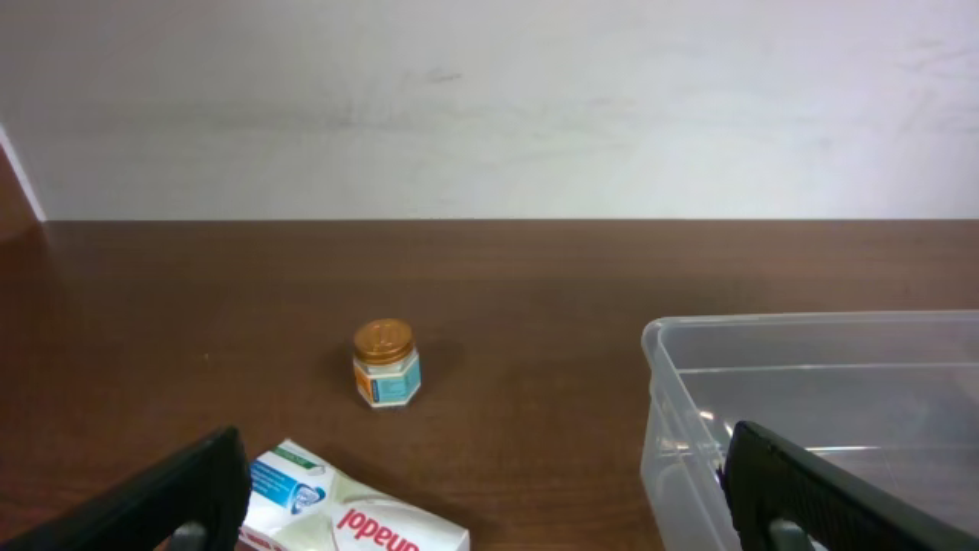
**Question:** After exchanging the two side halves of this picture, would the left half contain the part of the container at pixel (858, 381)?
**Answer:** yes

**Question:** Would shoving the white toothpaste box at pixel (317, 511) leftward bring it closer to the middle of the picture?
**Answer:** no

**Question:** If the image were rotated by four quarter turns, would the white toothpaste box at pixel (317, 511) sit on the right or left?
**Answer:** left

